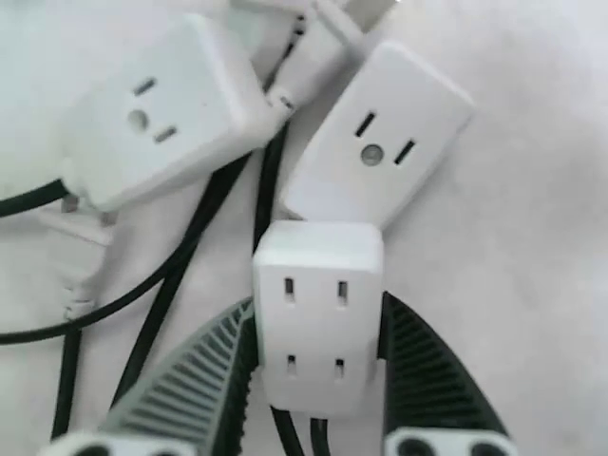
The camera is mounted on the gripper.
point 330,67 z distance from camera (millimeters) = 104
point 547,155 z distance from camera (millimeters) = 108
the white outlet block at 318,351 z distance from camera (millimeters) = 109
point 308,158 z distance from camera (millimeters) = 107
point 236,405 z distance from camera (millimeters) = 92
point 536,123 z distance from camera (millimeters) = 106
